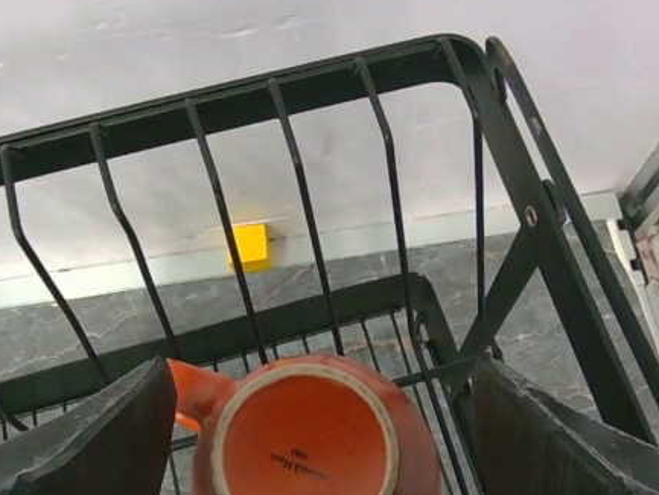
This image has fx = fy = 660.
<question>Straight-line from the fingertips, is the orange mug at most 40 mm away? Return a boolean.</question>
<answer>true</answer>
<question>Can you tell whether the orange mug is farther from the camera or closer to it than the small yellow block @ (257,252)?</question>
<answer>closer</answer>
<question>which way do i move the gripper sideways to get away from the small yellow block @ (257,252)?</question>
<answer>right</answer>
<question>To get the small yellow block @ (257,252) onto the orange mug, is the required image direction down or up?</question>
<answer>down</answer>
